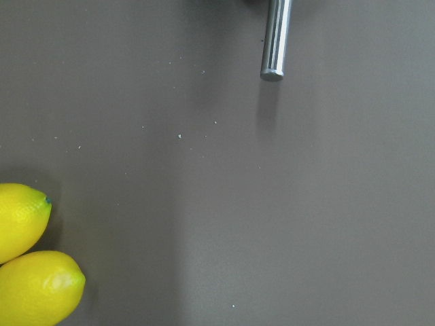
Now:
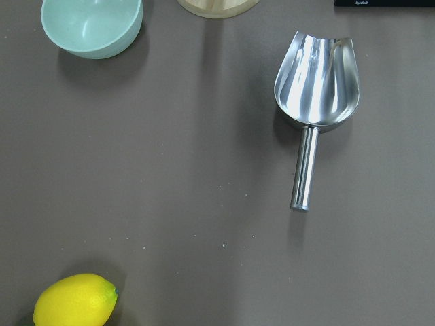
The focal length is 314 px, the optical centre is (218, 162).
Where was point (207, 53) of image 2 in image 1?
out of view
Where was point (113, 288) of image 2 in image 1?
[42, 197]
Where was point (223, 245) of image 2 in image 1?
[179, 136]
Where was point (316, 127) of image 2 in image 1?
out of view
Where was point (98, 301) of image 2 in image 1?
[23, 212]
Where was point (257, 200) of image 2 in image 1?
[218, 76]
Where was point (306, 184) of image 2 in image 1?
[281, 40]
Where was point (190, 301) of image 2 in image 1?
[145, 204]
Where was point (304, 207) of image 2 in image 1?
[278, 72]
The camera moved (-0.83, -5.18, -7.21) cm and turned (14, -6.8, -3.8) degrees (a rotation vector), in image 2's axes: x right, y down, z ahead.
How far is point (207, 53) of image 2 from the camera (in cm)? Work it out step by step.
Same point in image 1: out of view, so can't triangulate
Estimated depth ≈ 43.2 cm
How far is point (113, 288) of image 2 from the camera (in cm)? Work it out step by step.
Same point in image 1: (42, 197)
Lens distortion: small
With the camera's turn undone = (42, 197) rotated by (-14, 6.8, 3.8) degrees = (76, 263)
Shift in x = 76 − 113 = -37 px
Pixels from centre = 76 − 218 = -142 px
Depth = (focal length × move right − pixels from centre × move ahead) ÷ shift = (314 × (-0.83) − (-142) × (-7.21)) ÷ (-37) = (-260.62 − 1023.82) ÷ (-37) = -1284.44 ÷ (-37) = 34.7 cm
